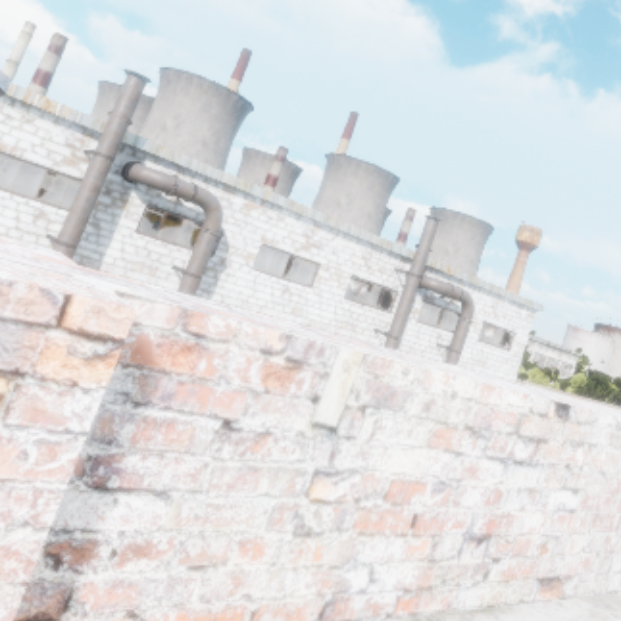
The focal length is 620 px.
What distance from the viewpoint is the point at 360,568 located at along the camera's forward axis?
6.81 ft

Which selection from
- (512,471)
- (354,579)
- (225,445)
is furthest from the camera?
(512,471)

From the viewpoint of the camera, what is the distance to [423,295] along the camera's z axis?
28.6m

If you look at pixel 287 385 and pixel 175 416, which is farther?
pixel 287 385

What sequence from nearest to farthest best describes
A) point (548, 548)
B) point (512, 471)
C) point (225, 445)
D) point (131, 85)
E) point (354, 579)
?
point (225, 445) < point (354, 579) < point (512, 471) < point (548, 548) < point (131, 85)

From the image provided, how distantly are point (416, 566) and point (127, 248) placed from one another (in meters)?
20.2

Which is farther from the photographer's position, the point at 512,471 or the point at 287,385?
the point at 512,471

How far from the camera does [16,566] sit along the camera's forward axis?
1302 millimetres

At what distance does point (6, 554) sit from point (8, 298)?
0.46 metres

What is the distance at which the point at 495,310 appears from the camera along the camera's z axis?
3152cm

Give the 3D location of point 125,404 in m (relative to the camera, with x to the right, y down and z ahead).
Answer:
(-0.41, 0.20, 1.54)

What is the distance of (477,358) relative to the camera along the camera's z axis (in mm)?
31597

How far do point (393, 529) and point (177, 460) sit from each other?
0.82 m

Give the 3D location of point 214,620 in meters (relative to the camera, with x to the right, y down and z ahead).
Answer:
(-0.23, 0.78, 1.82)

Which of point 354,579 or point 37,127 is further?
point 37,127

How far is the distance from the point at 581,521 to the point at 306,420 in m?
1.63

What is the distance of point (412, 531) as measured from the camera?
2166mm

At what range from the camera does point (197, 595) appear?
1.78 metres

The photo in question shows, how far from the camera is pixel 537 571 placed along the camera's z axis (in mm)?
2635

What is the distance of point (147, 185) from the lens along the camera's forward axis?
19986 millimetres

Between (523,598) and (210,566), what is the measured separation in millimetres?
1482

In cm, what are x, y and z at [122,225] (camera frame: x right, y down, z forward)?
(-597, -290, 2087)

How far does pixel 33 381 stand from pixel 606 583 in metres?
2.82
